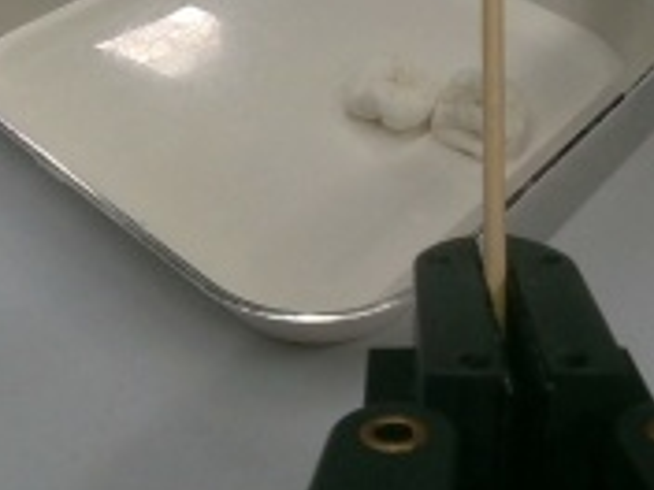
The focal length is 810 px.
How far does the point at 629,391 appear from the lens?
7.1 cm

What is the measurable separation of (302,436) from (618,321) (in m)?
0.070

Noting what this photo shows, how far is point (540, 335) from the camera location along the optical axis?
7.7cm

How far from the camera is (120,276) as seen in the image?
0.173m

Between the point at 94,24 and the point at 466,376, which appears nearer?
the point at 466,376

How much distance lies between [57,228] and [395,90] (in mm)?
84

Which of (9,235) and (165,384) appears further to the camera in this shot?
(9,235)

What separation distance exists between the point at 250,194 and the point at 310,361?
46 millimetres

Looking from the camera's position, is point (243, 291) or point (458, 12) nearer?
point (243, 291)

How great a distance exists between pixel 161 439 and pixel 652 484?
10.6cm

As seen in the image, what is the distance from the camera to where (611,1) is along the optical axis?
22.0 cm

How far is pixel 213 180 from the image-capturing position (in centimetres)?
18.9

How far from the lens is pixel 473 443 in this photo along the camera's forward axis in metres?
0.074

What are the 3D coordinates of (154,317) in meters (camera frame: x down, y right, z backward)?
(0.015, -0.034, -0.166)

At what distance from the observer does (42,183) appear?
0.190 metres

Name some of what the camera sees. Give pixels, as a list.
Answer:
- thin wooden skewer [488,57]

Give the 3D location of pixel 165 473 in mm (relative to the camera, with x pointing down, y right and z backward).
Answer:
(40, -28, -144)

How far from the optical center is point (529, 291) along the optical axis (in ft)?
0.282
